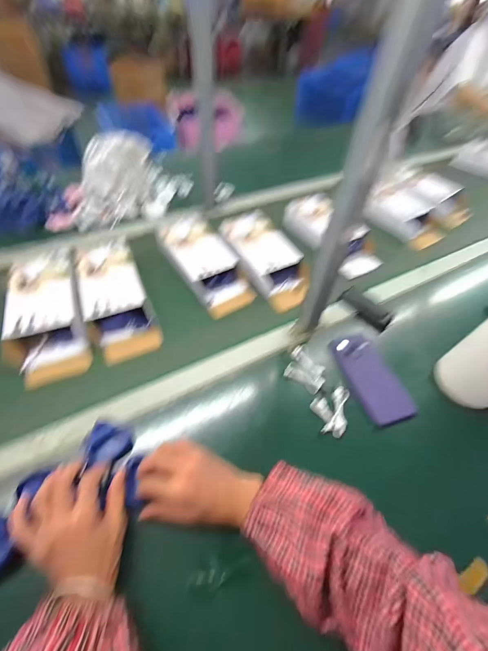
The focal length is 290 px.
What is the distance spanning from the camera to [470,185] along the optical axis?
3.310ft

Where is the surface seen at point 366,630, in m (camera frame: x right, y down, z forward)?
(0.122, 0.306, 0.287)

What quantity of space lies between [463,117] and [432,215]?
94.7 cm

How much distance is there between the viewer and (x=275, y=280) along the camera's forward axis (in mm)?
609

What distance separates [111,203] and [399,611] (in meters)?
0.850

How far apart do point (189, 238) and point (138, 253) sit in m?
0.174

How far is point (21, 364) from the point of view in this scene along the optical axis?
45.8 cm

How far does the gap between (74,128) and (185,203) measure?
5.258 feet

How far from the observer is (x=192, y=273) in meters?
0.570

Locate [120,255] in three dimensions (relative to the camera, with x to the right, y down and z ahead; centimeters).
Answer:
(-24.3, -13.8, 56.2)

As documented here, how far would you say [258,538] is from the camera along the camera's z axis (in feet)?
1.047

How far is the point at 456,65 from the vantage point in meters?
1.271

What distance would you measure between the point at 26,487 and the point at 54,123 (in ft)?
7.093

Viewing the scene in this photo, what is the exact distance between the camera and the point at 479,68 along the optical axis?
130.0 centimetres

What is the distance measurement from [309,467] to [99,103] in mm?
2438

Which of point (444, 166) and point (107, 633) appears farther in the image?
point (444, 166)

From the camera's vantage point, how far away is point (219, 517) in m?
0.332

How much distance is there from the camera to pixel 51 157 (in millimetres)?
1381

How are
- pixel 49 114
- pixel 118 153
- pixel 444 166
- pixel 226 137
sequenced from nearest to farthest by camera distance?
pixel 118 153 < pixel 444 166 < pixel 49 114 < pixel 226 137

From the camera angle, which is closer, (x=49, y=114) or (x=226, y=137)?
(x=49, y=114)

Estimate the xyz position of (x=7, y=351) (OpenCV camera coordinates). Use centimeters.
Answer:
(-36.4, 3.9, 44.0)

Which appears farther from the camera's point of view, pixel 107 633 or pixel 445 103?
pixel 445 103

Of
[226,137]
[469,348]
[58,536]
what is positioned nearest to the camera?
[58,536]
